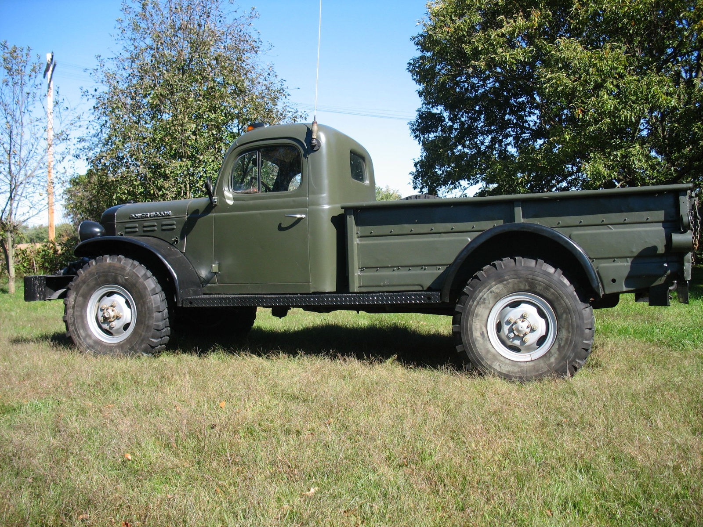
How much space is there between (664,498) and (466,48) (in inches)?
558

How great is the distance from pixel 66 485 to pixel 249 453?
0.85 meters

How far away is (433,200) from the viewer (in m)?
4.45

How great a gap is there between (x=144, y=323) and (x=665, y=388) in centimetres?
442

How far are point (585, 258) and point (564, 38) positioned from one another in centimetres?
1116

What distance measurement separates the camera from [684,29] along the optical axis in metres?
12.9

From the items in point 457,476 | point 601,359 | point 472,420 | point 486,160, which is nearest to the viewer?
point 457,476

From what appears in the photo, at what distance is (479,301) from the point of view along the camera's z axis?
4309 millimetres

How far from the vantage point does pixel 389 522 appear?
7.22ft

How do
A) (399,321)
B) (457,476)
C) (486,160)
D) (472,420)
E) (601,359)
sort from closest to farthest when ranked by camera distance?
(457,476) < (472,420) < (601,359) < (399,321) < (486,160)

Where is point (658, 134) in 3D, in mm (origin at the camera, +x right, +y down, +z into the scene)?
(7235, -3040, 12898)

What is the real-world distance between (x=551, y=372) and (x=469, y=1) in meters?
13.6

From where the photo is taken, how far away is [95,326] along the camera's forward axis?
5.50 meters

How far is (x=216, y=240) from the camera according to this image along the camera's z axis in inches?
208

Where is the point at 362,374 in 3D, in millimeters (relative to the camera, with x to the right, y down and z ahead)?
(91, 906, 4449)

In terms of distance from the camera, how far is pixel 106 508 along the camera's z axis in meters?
2.32

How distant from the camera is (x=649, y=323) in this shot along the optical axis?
6660mm

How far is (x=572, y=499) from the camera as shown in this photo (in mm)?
2336

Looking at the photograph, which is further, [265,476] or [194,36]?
[194,36]

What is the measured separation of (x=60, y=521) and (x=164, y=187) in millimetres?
12067

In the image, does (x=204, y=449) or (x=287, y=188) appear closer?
(x=204, y=449)

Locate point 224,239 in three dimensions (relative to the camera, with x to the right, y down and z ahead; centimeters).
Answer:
(-121, -23, 524)

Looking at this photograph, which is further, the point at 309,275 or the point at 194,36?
the point at 194,36
